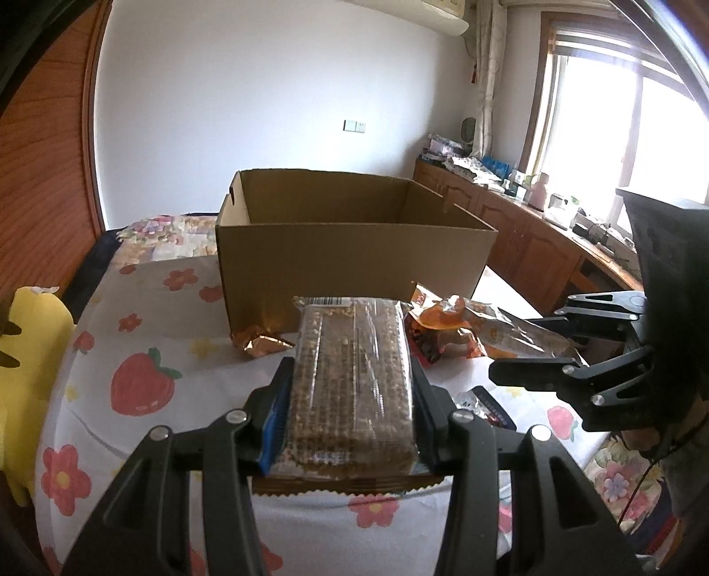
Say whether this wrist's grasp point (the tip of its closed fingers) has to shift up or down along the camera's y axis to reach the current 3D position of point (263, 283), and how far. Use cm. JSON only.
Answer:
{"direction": "up", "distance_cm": 4.4}

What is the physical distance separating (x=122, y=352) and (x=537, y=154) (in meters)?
2.224

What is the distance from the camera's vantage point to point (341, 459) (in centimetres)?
7.2

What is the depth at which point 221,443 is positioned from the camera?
6.1cm

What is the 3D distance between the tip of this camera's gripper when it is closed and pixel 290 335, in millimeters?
157

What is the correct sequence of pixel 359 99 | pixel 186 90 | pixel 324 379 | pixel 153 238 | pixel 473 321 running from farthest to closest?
pixel 359 99, pixel 186 90, pixel 153 238, pixel 473 321, pixel 324 379

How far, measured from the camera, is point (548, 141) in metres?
1.326

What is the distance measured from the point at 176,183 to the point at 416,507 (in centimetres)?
205.5

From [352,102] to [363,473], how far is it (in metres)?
2.058

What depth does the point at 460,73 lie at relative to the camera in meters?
1.573

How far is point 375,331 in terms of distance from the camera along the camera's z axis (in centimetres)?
11.1

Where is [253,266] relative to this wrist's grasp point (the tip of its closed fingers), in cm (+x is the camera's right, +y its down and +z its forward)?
(-8.2, -5.8, 8.6)

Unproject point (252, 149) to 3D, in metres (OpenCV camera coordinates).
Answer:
(-0.672, -0.980, 1.563)

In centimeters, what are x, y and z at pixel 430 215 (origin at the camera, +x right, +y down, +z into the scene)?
(12.4, -12.4, 40.4)

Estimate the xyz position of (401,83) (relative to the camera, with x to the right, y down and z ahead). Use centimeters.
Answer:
(36.7, -157.6, 155.7)

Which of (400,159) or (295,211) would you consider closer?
(295,211)

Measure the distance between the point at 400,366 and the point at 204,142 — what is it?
193.4 cm

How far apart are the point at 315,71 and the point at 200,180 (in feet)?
3.551

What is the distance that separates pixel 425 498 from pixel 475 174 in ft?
5.824

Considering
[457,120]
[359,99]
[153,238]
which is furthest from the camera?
[457,120]

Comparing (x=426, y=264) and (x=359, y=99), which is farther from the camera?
(x=359, y=99)

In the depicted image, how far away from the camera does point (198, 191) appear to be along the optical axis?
1590 millimetres

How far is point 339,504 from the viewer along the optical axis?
145 millimetres

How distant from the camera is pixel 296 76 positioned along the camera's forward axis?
133.8 centimetres

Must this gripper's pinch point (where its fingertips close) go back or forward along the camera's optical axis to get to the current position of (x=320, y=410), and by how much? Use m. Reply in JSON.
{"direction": "back", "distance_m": 0.048}

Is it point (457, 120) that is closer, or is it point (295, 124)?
point (295, 124)

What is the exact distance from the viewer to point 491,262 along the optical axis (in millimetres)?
1515
